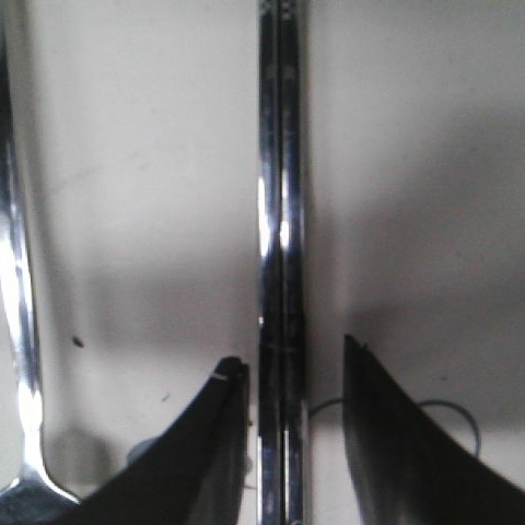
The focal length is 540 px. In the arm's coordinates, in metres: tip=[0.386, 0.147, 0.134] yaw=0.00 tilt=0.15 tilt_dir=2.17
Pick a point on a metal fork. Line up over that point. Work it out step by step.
Metal fork: at (33, 500)
Where the gripper would land: (306, 371)
Gap right in the picture ≈ -0.062 m
Gap up in the picture ≈ -0.025 m
Picture right, in the arm's axes = (cos(yaw), sin(yaw)) = (cos(0.00), sin(0.00)) = (1.000, 0.000)
Picture up, in the arm's axes = (-sin(yaw), cos(yaw)) = (0.000, 1.000)
Move = gap right × picture right + gap up × picture up = -0.062 × (1.000, 0.000) + (-0.025) × (0.000, 1.000) = (-0.062, -0.025) m
Target = tip + move = (0.386, 0.147) + (-0.062, -0.025) = (0.324, 0.122) m
Length of the move = √((-0.062)² + (-0.025)²) = 0.067 m
Lined up before moving (within 0.02 m)? 0.067 ≥ 0.02, so no
